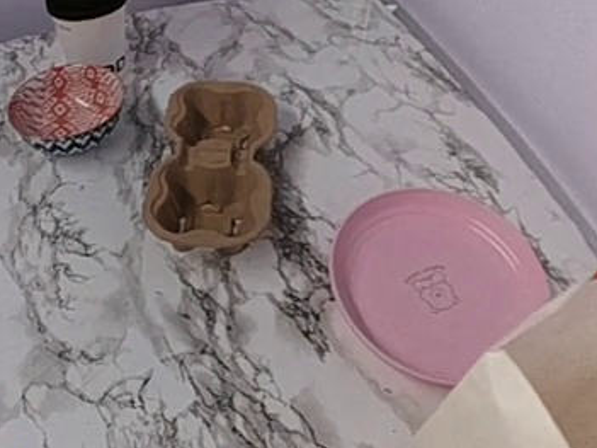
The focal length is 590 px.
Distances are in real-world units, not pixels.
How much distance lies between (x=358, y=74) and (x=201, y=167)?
27.8 centimetres

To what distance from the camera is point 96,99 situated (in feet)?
1.892

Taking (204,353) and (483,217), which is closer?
(204,353)

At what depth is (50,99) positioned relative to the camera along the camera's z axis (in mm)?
569

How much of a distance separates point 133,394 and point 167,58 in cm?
42.5

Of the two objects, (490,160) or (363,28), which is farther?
(363,28)

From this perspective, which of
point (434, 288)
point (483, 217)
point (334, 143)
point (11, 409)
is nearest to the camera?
point (11, 409)

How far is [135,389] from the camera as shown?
411mm

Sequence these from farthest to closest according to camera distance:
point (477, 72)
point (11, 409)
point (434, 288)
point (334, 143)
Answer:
point (477, 72), point (334, 143), point (434, 288), point (11, 409)

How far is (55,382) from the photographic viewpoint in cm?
40.5

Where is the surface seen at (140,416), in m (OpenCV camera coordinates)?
(-0.114, 0.139, 0.399)

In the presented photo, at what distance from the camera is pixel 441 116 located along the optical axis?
666 mm

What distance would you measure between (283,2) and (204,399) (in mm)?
586

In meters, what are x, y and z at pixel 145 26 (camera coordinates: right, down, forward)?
(-0.195, -0.262, 0.725)

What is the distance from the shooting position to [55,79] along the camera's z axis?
1.860 feet

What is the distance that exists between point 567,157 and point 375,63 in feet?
0.852

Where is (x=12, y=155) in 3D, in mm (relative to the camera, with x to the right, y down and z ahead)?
(-291, -75, 553)

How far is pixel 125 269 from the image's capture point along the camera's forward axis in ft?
1.572

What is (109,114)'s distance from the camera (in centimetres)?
56.7

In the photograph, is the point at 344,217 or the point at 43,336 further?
the point at 344,217

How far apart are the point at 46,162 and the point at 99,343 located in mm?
218

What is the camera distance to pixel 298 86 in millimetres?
667

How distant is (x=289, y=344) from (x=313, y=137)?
24.5 cm
